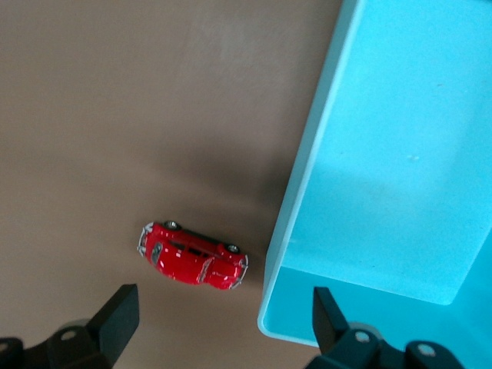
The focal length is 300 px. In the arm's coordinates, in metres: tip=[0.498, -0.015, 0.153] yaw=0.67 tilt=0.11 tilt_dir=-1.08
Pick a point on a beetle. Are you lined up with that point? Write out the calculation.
Beetle: pixel (192, 258)
Where the gripper would land: (238, 209)
Offset right in the image ≈ -0.045 m
Offset up in the image ≈ -0.039 m
Image right, in the arm's axes = (cos(yaw), sin(yaw)) = (cos(0.67), sin(0.67)) = (0.784, 0.621)
Image up, in the arm's axes = (-sin(yaw), cos(yaw)) = (-0.621, 0.784)
Move = offset right · image right + offset up · image up = -0.045 · (0.784, 0.621) + (-0.039) · (-0.621, 0.784) = (-0.011, -0.059) m
New position = tip + move = (0.498, -0.015) + (-0.011, -0.059) = (0.487, -0.074) m
Length of the move = √((-0.011)² + (-0.059)²) = 0.060 m
Lined up (within 0.02 m)? 0.060 ≥ 0.02, so no
